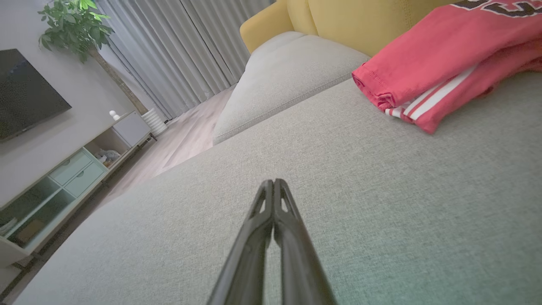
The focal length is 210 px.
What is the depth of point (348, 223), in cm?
16.4
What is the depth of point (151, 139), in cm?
306.9
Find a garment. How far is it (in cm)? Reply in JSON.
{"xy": [440, 63], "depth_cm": 19.5}
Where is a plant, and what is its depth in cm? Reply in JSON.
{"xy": [78, 25], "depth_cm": 226.7}
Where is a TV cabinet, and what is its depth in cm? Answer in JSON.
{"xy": [64, 173], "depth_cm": 169.5}
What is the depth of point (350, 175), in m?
0.196
